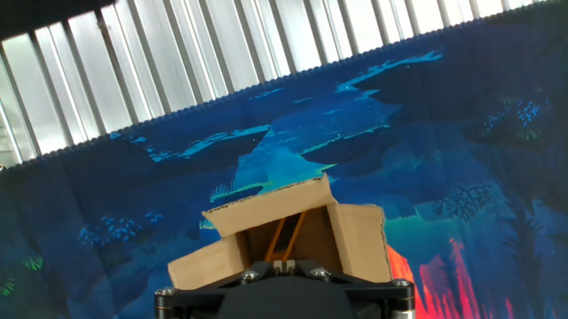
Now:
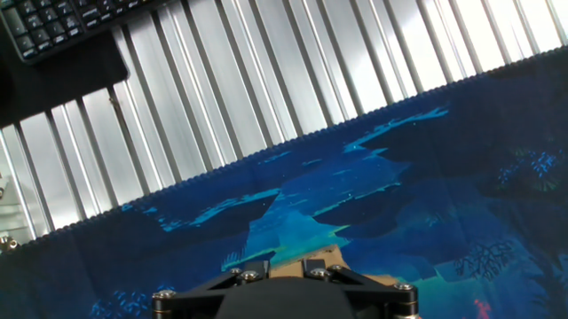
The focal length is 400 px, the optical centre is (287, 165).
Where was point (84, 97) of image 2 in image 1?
[70, 20]
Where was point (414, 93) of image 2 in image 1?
[411, 35]
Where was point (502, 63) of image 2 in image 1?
[501, 9]
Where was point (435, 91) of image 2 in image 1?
[431, 34]
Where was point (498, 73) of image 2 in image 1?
[495, 19]
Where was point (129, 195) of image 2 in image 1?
[117, 123]
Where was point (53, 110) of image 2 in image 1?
[37, 31]
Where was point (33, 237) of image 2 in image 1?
[19, 161]
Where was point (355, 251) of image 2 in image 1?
[341, 188]
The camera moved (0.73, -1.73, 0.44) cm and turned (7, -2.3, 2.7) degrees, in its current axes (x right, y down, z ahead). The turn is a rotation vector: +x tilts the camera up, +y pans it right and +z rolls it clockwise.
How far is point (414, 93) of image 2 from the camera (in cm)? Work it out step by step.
Same point in image 1: (411, 35)
Lens distortion: small
With the camera's turn undone = (411, 35) rotated by (-7, 2.3, -2.7) degrees = (419, 80)
Disparity in y = 80 - 93 = -13 px
Pixels from centre = 80 - 165 = -85 px
Depth = (focal length * move down - pixels from centre * move ahead) / disparity = (400 * (-1.73) - (-85) * 0.44) / (-13) = (-692 - (-37.4)) / (-13) = -654.6 / (-13) = 50.4 cm
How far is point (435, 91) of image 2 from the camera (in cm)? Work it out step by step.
Same point in image 1: (431, 34)
Lens distortion: small
With the camera's turn undone = (431, 34) rotated by (-7, 2.3, -2.7) degrees = (439, 78)
Disparity in y = 78 - 91 = -13 px
Pixels from centre = 78 - 165 = -87 px
Depth = (focal length * move down - pixels from centre * move ahead) / disparity = (400 * (-1.73) - (-87) * 0.44) / (-13) = (-692 - (-38.28)) / (-13) = -653.72 / (-13) = 50.3 cm
